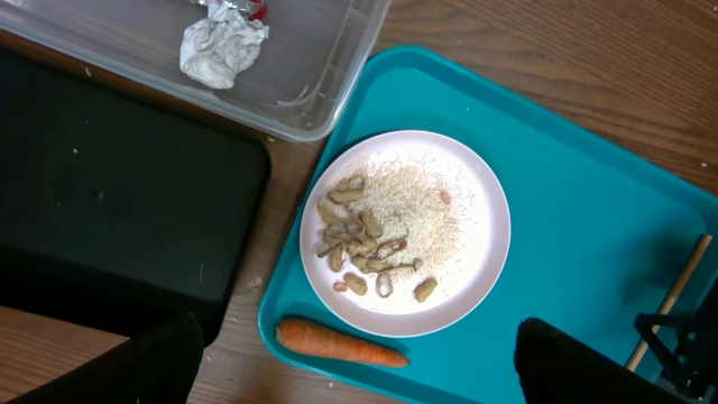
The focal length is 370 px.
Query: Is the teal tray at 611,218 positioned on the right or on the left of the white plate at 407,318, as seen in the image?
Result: right
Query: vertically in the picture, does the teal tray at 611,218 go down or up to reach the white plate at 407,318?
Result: down
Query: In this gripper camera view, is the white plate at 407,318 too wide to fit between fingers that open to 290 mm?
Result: No
